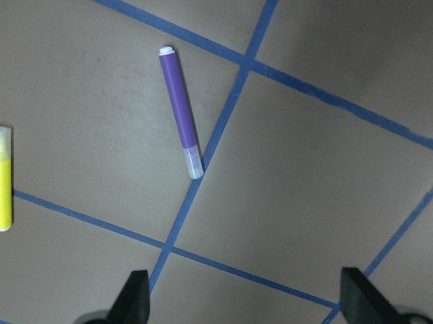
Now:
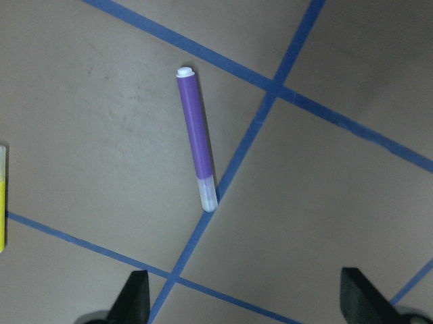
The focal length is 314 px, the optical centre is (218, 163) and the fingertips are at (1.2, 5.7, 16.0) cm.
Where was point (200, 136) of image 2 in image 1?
[183, 109]
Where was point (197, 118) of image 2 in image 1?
[179, 91]
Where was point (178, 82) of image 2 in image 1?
[161, 61]
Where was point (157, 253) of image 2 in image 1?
[151, 223]
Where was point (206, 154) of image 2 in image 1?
[190, 126]
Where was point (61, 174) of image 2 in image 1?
[60, 152]
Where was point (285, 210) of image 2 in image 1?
[265, 176]
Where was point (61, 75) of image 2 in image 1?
[58, 60]
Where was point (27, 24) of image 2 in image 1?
[26, 16]
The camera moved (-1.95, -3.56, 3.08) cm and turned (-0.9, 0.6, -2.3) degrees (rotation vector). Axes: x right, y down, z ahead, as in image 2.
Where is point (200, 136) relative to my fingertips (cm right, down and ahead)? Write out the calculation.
In image 1: (183, 109)
Lens distortion: small
Without the rotation = (183, 109) rotated by (0.9, -0.6, 2.3) degrees = (182, 102)
Disparity in y = 102 − 136 = -34 px
Pixels from centre = 102 − 163 = -61 px
Depth = (focal length × move down − pixels from centre × move ahead) / disparity = (314 × (-3.56) − (-61) × 3.08) / (-34) = (-1117.84 − (-187.88)) / (-34) = -929.96 / (-34) = 27.4 cm
Right of the camera = (x − centre x) × depth / focal length = (200 − 218) × 27.4 / 314 = -1.6 cm
Down from the camera = (y − centre y) × depth / focal length = (136 − 163) × 27.4 / 314 = -2.4 cm
From the fingertips = (right, down, depth) − fingertips = (-1.6, -2.4, 27.4) − (1.2, 5.7, 16.0) = (-2.8, -8.1, 11.4) cm
Is that point where the fingertips would close? no
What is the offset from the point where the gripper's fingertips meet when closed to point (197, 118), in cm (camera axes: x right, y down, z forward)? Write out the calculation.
In image 1: (179, 91)
Lens distortion: small
Without the rotation = (179, 91) rotated by (0.9, -0.6, 2.3) degrees = (179, 84)
Disparity in y = 84 − 118 = -34 px
Pixels from centre = 84 − 163 = -79 px
Depth = (focal length × move down − pixels from centre × move ahead) / disparity = (314 × (-3.56) − (-79) × 3.08) / (-34) = (-1117.84 − (-243.32)) / (-34) = -874.52 / (-34) = 25.7 cm
Right of the camera = (x − centre x) × depth / focal length = (197 − 218) × 25.7 / 314 = -1.7 cm
Down from the camera = (y − centre y) × depth / focal length = (118 − 163) × 25.7 / 314 = -3.7 cm
From the fingertips = (right, down, depth) − fingertips = (-1.7, -3.7, 25.7) − (1.2, 5.7, 16.0) = (-2.9, -9.4, 9.7) cm
Is that point where the fingertips would close? no
